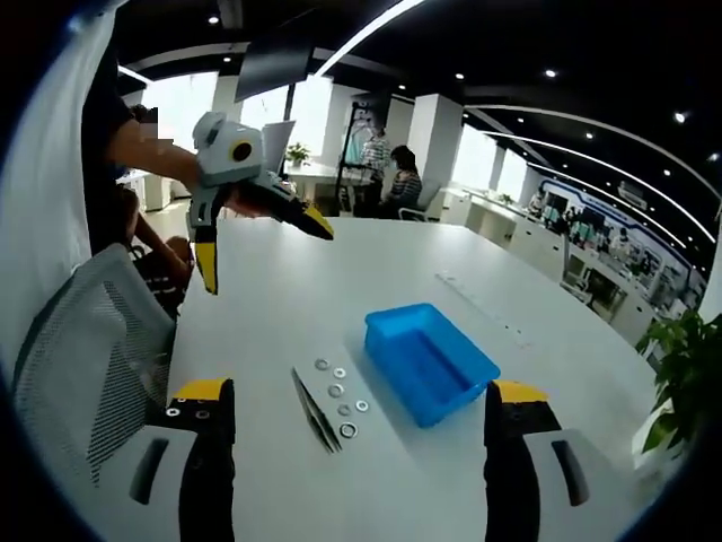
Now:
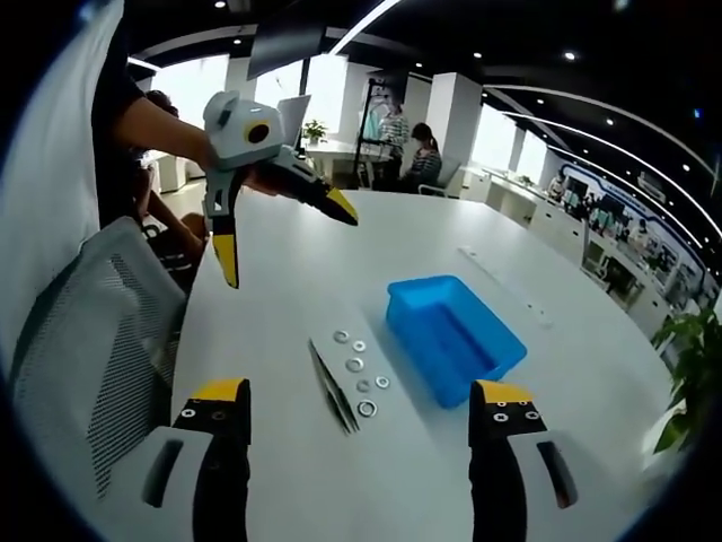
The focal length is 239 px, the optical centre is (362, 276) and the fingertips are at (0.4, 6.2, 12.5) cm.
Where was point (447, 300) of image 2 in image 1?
[423, 327]
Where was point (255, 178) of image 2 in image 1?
[237, 198]
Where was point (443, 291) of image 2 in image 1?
[419, 319]
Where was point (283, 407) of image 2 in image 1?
[270, 429]
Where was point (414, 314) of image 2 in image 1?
[390, 342]
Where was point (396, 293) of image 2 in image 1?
[373, 322]
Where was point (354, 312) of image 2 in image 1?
[335, 340]
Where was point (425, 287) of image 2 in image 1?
[401, 316]
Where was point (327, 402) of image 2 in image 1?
[310, 425]
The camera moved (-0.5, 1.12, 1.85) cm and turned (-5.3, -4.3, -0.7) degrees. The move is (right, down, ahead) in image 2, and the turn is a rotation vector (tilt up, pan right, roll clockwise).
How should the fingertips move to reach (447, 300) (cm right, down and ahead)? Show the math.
Same point in image 1: (423, 327)
Lens distortion: small
Without the rotation = (423, 327) rotated by (5.3, 4.3, 0.7) degrees = (441, 306)
Disparity in x = 441 - 447 = -6 px, too small to triangulate
Estimated depth ≈ 35.0 cm
Right of the camera ≈ 13.1 cm
Down from the camera ≈ 3.8 cm
From the fingertips = (right, down, depth) - fingertips = (13.1, 3.8, 35.0) - (0.4, 6.2, 12.5) = (12.7, -2.4, 22.5) cm
Between the fingers? no
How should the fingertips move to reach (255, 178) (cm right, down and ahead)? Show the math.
Same point in image 1: (237, 198)
Lens distortion: too large to triangulate
Estimated depth ≈ 24.8 cm
Right of the camera ≈ -12.8 cm
Down from the camera ≈ -11.6 cm
From the fingertips = (right, down, depth) - fingertips = (-12.8, -11.6, 24.8) - (0.4, 6.2, 12.5) = (-13.2, -17.8, 12.3) cm
Between the fingers? no
